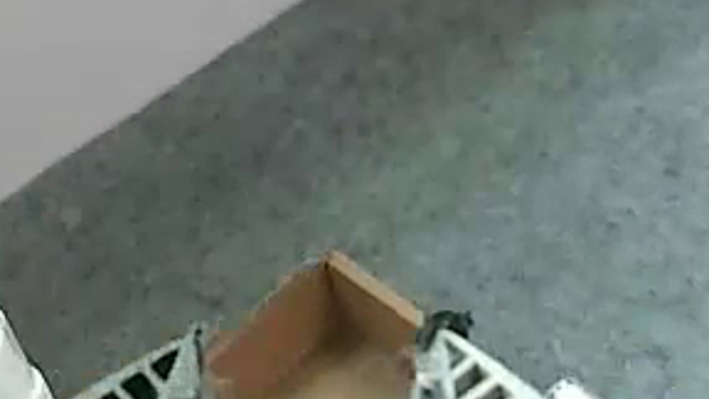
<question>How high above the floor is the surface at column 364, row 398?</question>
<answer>0.0 cm</answer>
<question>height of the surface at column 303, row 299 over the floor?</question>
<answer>3.1 cm</answer>
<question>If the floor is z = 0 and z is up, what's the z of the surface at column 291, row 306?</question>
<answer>3.3 cm</answer>
